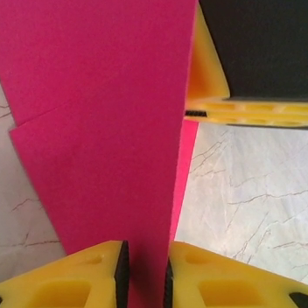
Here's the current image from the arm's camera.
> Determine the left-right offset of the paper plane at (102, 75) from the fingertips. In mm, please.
11mm to the left
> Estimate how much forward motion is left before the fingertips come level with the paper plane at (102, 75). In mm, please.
24mm
